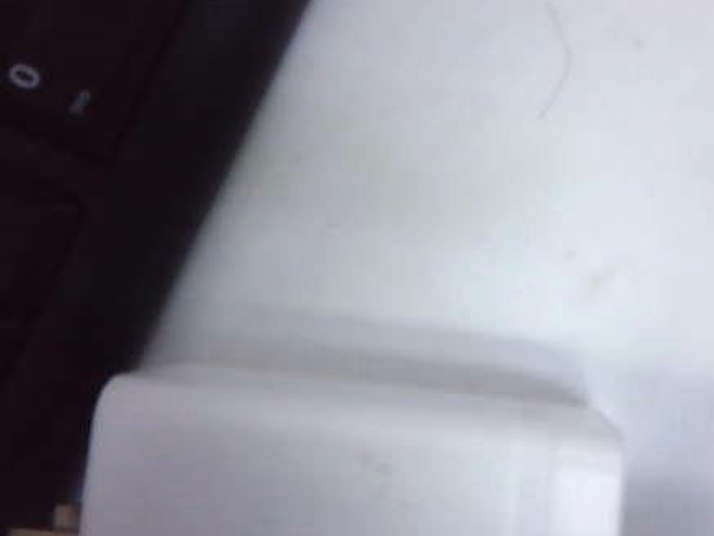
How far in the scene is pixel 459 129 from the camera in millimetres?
124

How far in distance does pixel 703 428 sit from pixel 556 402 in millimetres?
24

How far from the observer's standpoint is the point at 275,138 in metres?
0.129

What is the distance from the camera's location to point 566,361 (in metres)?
0.119

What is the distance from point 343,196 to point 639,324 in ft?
0.176

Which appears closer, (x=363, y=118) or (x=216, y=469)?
(x=216, y=469)

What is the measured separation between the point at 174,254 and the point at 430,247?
0.042 metres

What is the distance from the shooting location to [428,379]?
0.122 metres

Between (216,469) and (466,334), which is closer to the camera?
(216,469)

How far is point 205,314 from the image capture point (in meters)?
0.129

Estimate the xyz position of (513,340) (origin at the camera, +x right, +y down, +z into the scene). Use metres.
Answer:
(0.026, 0.012, 0.121)

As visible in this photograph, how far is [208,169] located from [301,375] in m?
0.037

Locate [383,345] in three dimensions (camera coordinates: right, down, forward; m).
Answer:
(0.004, 0.013, 0.124)

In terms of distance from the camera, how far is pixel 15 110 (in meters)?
0.112

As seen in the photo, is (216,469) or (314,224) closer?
(216,469)

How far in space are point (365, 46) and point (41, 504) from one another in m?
0.088

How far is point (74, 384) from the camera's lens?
0.383ft

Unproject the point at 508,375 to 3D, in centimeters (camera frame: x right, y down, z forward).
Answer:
(2.5, 1.8, 12.0)

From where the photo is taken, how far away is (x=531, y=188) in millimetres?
121

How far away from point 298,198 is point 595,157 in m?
0.050

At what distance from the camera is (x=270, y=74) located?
127 millimetres
